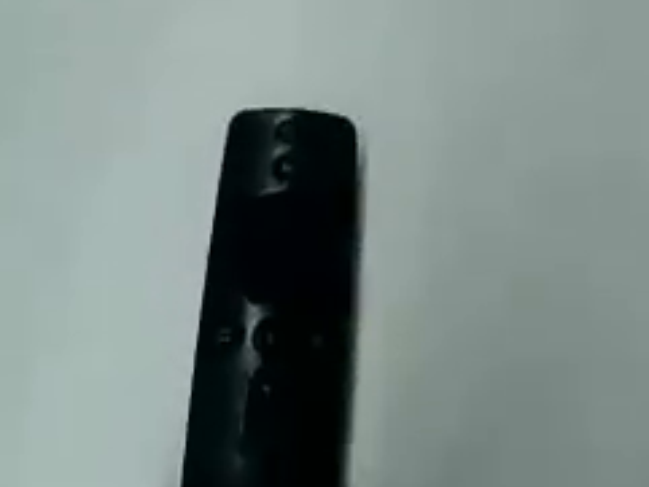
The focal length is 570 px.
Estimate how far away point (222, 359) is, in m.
0.134
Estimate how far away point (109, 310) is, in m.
0.155
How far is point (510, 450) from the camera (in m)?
0.141
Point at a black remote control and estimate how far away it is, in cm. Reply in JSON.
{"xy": [267, 391], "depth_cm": 12.8}
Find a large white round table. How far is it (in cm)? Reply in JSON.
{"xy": [626, 203], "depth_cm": 16.6}
